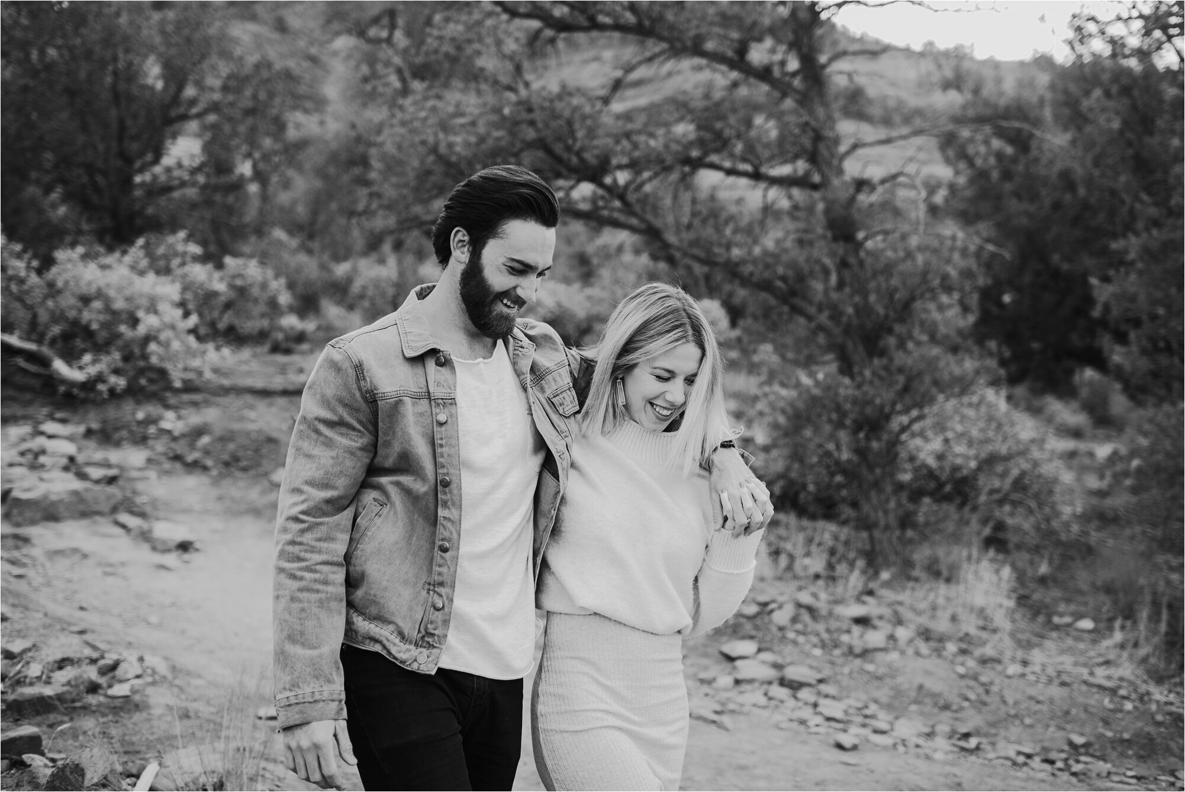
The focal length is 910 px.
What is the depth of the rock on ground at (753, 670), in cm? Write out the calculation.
Edge pixels: (733, 672), (780, 673)
Real size ≈ 29.7 cm
Apparent size = √((780 − 733)² + (673 − 672)²) = 47 px
Depth = focal length × real size / apparent size = 910 × 29.7 / 47 = 575.0 cm
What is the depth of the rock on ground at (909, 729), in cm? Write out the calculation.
Edge pixels: (892, 728), (930, 728)
Real size ≈ 22.3 cm
Apparent size = 930 − 892 = 38 px
Depth = focal length × real size / apparent size = 910 × 22.3 / 38 = 534.0 cm
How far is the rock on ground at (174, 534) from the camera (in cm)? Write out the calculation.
Edge pixels: (148, 536), (193, 536)
Real size ≈ 31.9 cm
Apparent size = 193 − 148 = 45 px
Depth = focal length × real size / apparent size = 910 × 31.9 / 45 = 645.1 cm
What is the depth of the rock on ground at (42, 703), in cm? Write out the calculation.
Edge pixels: (4, 708), (81, 694)
Real size ≈ 33.5 cm
Apparent size = √((81 − 4)² + (708 − 694)²) = 78 px
Depth = focal length × real size / apparent size = 910 × 33.5 / 78 = 390.8 cm
